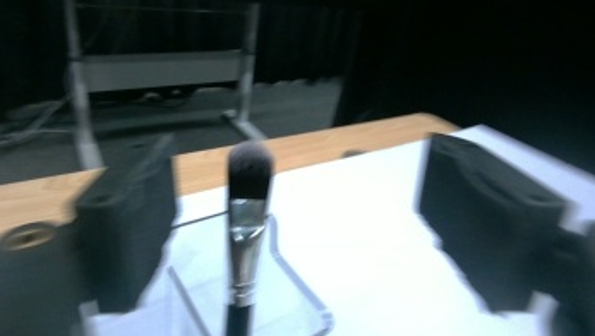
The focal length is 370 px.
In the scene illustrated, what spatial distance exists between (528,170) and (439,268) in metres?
0.28

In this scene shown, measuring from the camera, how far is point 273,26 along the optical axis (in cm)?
231.4

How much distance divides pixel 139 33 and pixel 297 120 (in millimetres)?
944

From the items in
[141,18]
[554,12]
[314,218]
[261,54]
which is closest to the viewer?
[314,218]

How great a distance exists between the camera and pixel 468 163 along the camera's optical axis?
8.7cm

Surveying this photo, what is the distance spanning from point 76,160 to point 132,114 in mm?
472

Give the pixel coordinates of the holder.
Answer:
(278, 309)

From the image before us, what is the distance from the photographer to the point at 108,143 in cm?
162.4

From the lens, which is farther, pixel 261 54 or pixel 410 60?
pixel 261 54

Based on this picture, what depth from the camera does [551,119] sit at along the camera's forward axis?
0.89 meters

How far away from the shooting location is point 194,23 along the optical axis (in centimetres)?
178.7

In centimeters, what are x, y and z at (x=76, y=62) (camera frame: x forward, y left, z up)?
(135.3, 83.8, 40.0)

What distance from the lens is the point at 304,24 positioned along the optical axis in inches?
95.64

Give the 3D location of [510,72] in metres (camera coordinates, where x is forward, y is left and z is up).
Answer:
(0.967, -0.530, 0.238)

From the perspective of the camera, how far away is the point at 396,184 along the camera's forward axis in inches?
16.38

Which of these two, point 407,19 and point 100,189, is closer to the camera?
point 100,189

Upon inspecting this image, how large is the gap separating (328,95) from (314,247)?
2.45 meters

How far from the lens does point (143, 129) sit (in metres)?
1.78
